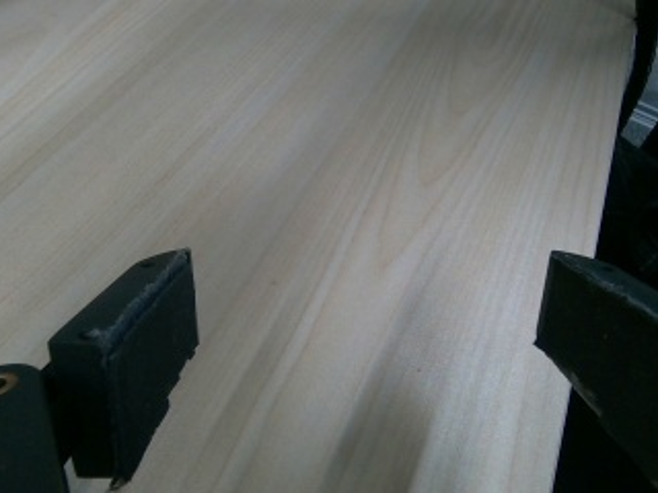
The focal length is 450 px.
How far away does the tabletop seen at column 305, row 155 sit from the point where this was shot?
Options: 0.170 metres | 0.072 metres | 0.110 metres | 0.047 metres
0.170 metres
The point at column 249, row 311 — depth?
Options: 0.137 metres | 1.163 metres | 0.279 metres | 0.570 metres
0.137 metres
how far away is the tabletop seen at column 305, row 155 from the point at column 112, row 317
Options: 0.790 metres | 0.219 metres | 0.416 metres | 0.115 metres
0.115 metres
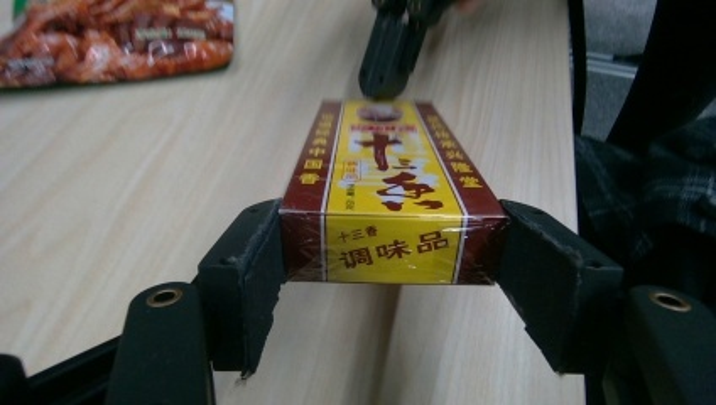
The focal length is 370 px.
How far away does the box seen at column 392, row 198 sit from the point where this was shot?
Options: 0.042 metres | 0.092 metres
0.092 metres
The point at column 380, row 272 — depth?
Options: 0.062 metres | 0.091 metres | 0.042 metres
0.091 metres
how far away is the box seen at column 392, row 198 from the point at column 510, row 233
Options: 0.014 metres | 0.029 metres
0.029 metres
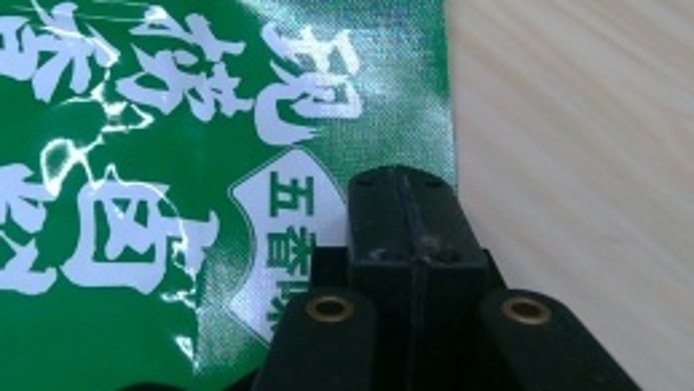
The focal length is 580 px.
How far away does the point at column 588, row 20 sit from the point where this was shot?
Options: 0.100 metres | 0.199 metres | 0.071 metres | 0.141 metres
0.141 metres
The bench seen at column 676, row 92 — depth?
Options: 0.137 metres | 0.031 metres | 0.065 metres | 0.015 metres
0.137 metres
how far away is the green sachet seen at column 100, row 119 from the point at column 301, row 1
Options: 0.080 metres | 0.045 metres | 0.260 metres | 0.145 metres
0.045 metres
